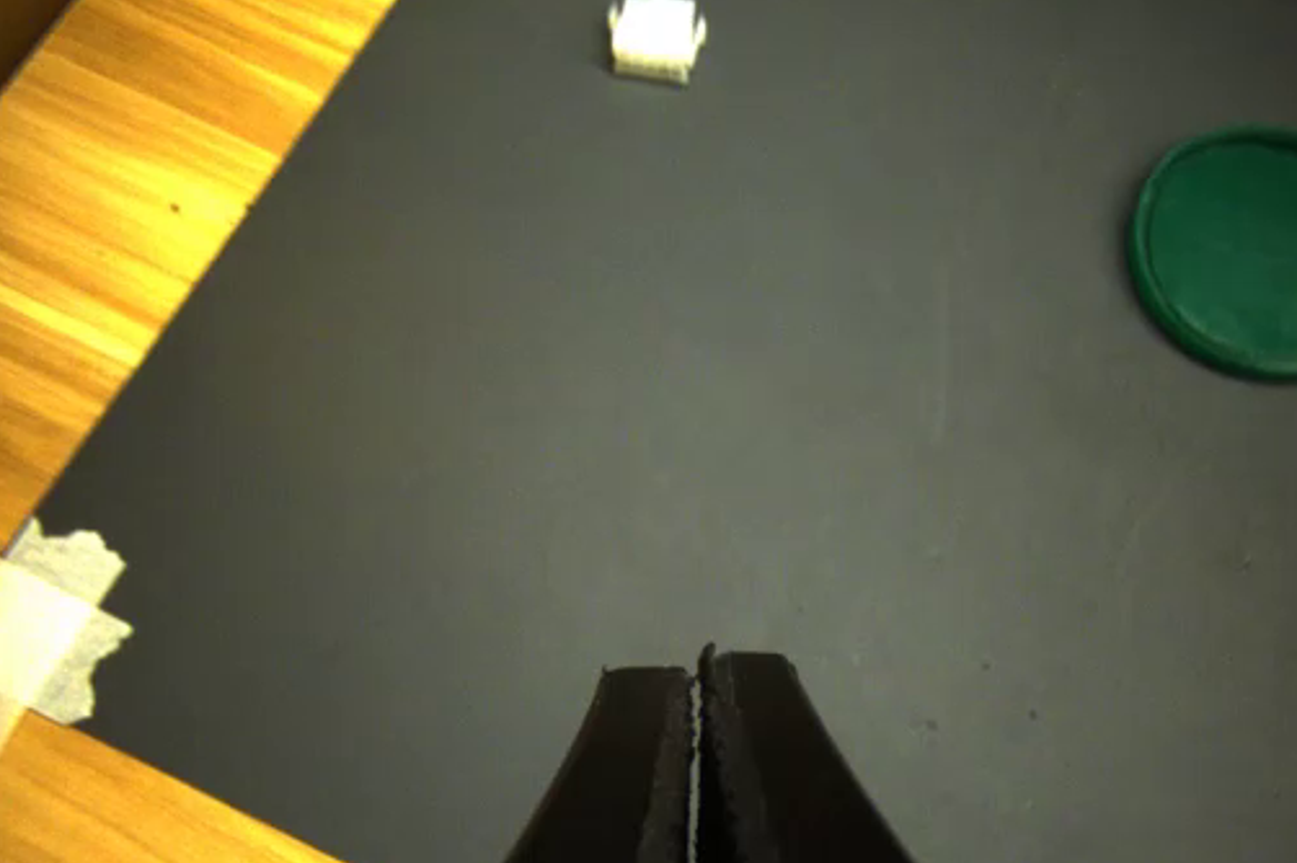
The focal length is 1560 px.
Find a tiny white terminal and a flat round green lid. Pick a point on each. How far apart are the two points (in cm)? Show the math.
Tiny white terminal: pixel (654, 37), depth ≈ 40.5 cm
Flat round green lid: pixel (1272, 251), depth ≈ 39.7 cm
Offset across the image ≈ 16.5 cm
Depth offset = 40.5 − 39.7 = 0.8 cm
Total distance = √(offset across the image² + depth offset²) = √(16.5² + 0.8²) = 16.5 cm
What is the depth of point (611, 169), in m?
0.40
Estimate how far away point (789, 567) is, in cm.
36.9
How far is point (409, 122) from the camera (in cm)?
40.2
